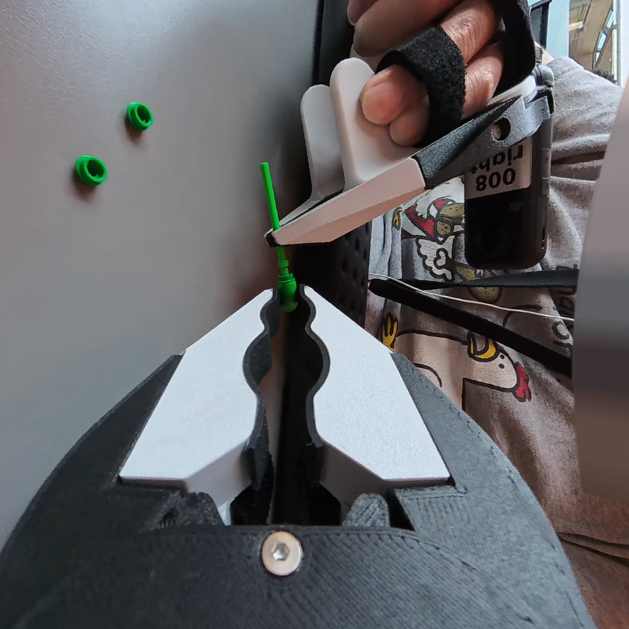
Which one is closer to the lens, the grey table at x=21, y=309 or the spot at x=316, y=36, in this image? The grey table at x=21, y=309
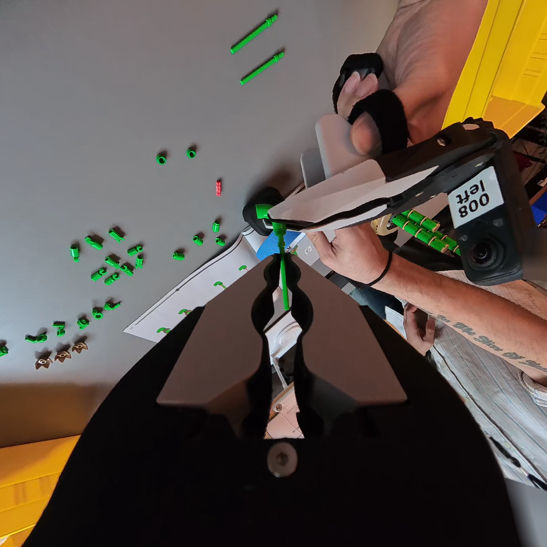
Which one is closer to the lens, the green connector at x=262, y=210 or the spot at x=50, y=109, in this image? The green connector at x=262, y=210
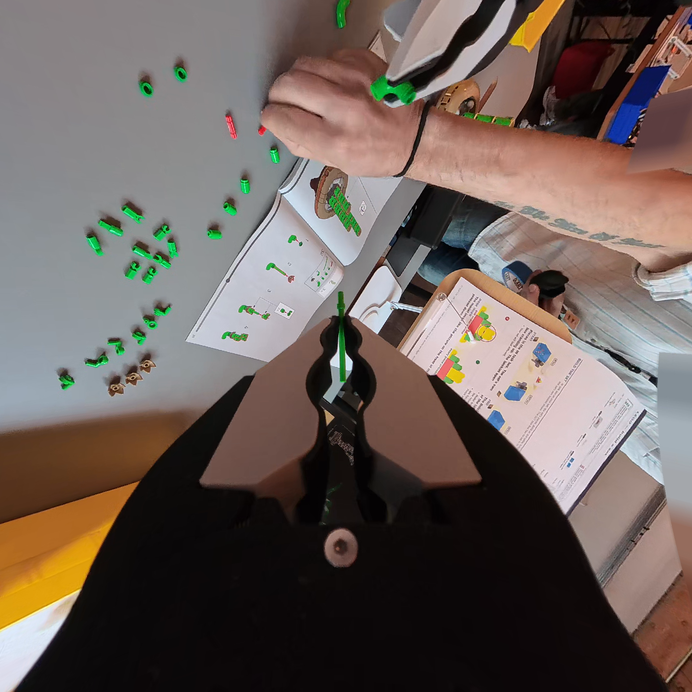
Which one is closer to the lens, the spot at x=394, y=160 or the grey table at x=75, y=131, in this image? The grey table at x=75, y=131
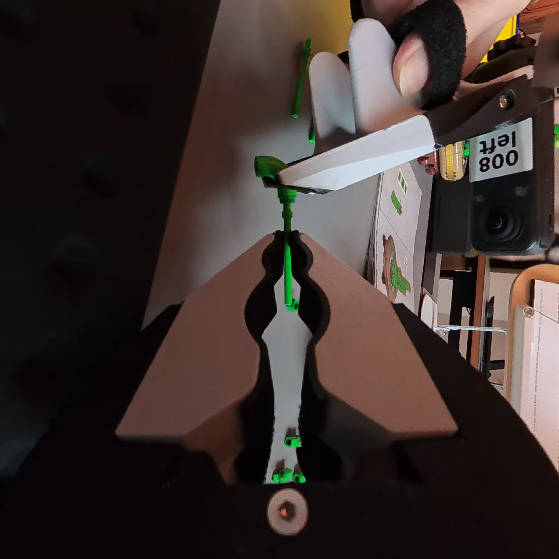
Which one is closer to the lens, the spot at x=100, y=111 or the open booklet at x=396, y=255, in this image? The spot at x=100, y=111
